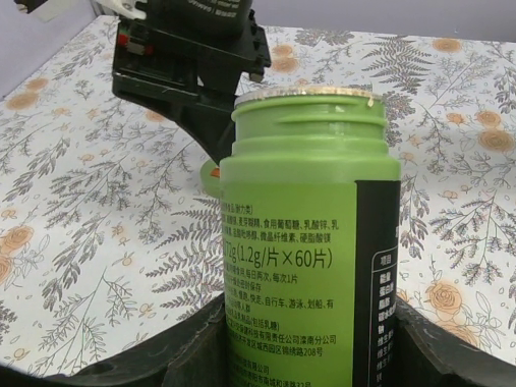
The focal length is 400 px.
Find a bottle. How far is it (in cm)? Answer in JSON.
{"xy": [304, 264], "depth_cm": 9.0}
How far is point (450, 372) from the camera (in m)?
0.07
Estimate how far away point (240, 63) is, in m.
0.27
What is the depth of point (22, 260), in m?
0.37
